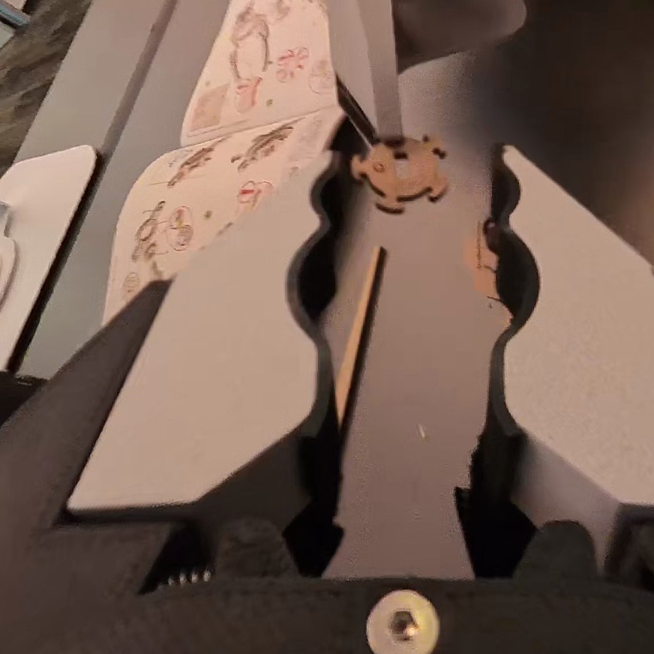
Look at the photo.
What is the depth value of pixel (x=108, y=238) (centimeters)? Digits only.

38.3

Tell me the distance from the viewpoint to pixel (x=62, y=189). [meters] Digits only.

0.444

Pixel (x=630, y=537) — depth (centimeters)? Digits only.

6.4

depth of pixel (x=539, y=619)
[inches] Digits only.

2.1

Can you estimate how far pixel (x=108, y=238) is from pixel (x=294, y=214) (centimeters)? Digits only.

30.2

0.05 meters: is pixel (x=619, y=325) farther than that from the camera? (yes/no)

Yes

